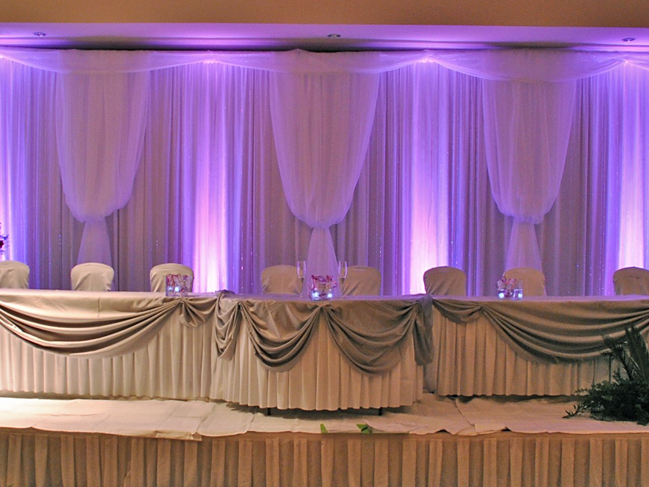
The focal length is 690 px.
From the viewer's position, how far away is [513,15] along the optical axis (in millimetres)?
6051

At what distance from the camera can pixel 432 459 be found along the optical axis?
377 cm

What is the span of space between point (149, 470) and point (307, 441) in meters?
0.89

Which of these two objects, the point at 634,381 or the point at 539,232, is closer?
the point at 634,381

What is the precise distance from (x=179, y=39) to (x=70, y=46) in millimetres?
1246

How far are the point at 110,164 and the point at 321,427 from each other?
164 inches

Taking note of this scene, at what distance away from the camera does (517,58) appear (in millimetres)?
6854

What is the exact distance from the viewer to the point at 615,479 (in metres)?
3.79

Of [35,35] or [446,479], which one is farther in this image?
[35,35]

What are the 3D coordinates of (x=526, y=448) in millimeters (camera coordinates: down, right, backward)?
(1127, 1112, -3787)

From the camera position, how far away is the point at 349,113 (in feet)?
22.6

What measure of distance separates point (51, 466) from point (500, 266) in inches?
193

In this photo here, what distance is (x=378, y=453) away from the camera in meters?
3.76

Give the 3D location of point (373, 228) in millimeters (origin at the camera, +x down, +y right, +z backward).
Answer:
(-152, 508, -7160)

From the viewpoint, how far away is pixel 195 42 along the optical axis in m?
6.75

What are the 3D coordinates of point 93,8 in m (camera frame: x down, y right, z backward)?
(-2.06, -2.03, -6.00)

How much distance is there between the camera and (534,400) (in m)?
4.52

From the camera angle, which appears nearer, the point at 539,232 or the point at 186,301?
the point at 186,301

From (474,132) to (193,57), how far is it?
9.86ft

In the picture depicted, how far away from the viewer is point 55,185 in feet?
23.5

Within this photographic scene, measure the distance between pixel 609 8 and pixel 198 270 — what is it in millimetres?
4638
